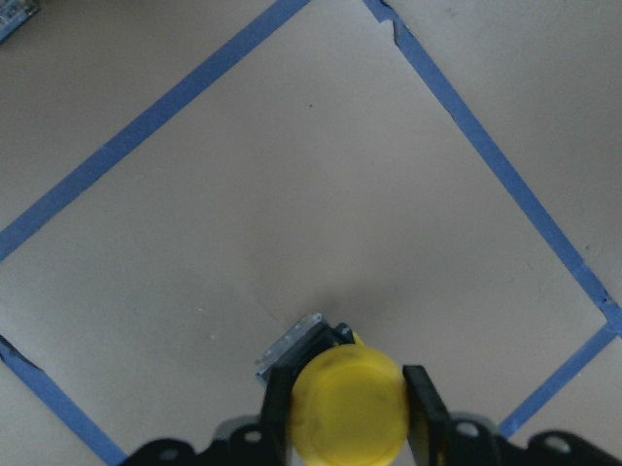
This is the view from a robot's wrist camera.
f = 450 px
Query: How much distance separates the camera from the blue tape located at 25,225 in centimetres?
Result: 20.8
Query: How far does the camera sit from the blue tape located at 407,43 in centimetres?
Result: 22.6
